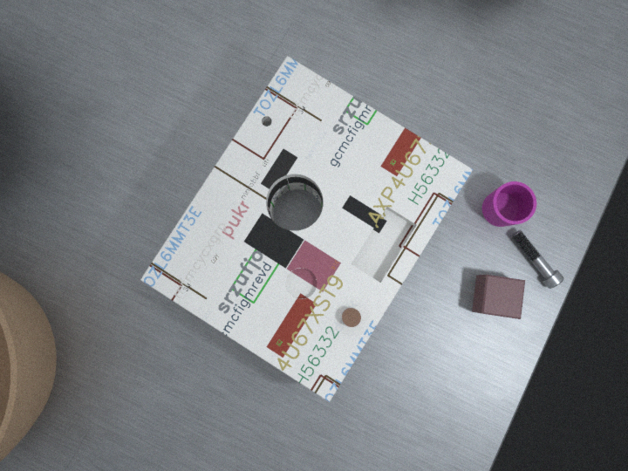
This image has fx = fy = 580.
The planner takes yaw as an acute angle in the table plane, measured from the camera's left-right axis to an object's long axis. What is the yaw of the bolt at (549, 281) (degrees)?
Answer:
53
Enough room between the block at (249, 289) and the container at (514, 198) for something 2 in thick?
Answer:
no
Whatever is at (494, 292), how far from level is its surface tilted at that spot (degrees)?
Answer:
0
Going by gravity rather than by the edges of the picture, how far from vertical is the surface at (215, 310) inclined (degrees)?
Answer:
90
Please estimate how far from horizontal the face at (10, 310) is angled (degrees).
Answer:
87
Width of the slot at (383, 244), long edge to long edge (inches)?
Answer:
1
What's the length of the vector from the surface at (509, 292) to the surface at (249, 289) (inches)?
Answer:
8
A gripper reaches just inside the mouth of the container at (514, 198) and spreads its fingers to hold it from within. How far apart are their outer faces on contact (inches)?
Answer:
1
